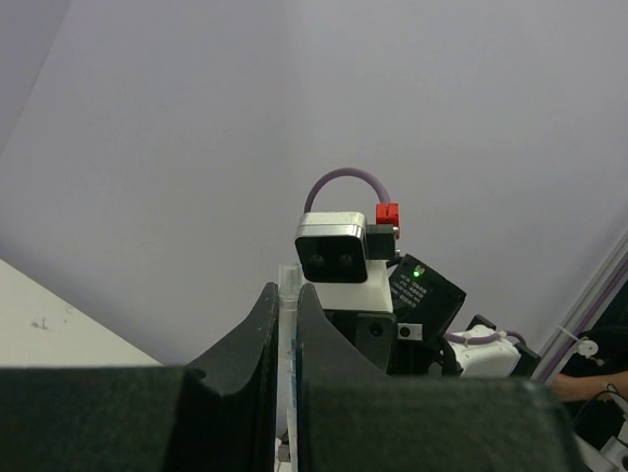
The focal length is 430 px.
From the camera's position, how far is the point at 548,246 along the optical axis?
708 millimetres

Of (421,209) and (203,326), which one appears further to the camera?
(203,326)

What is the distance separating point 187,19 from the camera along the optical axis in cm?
74.7

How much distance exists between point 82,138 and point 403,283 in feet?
2.344

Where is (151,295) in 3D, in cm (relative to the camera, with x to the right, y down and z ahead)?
(-30.5, 11.2, 78.9)

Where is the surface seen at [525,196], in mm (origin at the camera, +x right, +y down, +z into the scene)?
(353, -66, 707)

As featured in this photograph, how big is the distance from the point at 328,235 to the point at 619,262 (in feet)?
2.135

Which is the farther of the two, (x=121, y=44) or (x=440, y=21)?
(x=121, y=44)

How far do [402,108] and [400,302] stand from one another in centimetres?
49.0

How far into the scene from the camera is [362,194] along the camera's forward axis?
734 millimetres

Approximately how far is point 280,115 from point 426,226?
0.317 m

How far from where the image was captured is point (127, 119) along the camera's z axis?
0.771 m

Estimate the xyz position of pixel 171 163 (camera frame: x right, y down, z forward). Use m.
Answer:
(-0.259, -0.131, 0.768)

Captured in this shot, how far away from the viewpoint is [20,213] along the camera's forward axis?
0.804 meters

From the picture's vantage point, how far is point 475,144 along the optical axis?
2.329 feet

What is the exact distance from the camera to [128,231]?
78.5 cm

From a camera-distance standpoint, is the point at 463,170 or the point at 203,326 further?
the point at 203,326

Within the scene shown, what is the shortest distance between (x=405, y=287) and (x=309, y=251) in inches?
3.93

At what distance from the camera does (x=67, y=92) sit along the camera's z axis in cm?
77.8

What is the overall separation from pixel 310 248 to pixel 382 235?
0.044 m

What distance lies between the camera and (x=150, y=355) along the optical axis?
2.602ft
